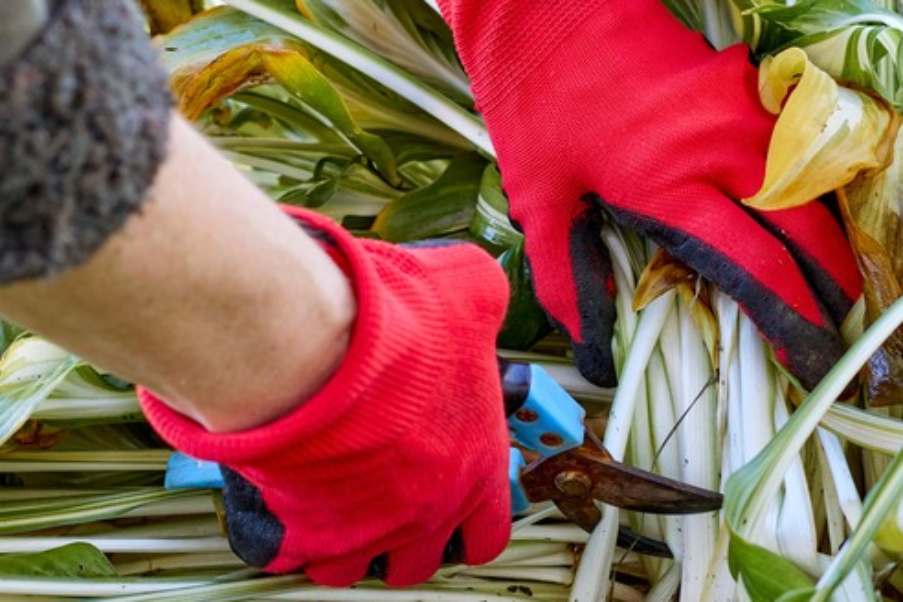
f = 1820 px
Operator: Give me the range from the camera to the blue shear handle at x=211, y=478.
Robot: That's 67.5 cm.
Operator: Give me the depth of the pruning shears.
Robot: It's 65.6 cm away.
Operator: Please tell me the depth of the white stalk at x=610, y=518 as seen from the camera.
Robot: Maybe 70.4 cm.
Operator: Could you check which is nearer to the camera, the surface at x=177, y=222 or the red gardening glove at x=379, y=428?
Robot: The surface at x=177, y=222 sits closer.
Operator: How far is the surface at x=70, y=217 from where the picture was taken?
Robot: 44.0 cm.
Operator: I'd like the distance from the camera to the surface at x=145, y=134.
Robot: I'd say 44.7 cm.
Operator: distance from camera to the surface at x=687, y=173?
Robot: Depth: 67.9 cm.
